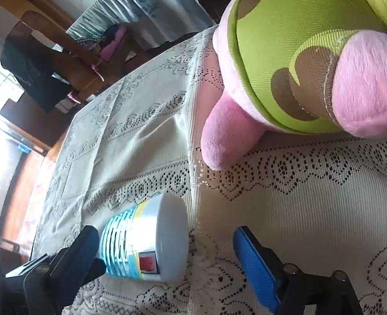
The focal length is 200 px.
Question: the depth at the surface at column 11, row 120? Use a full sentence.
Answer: The range from the camera to the surface at column 11, row 120 is 65 inches.

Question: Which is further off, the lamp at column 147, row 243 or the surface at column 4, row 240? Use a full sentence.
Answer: Of the lamp at column 147, row 243 and the surface at column 4, row 240, the one farther from the camera is the surface at column 4, row 240.

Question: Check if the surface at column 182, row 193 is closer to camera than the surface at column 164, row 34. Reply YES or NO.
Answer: YES

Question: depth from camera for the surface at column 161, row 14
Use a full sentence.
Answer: The surface at column 161, row 14 appears at a camera distance of 37 inches.

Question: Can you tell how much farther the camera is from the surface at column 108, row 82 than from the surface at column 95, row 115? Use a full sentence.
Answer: From the viewpoint, the surface at column 108, row 82 is farther than the surface at column 95, row 115 by approximately 21 inches.

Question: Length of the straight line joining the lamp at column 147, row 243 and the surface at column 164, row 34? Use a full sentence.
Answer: A string stretched from the lamp at column 147, row 243 to the surface at column 164, row 34 would measure 50 inches.

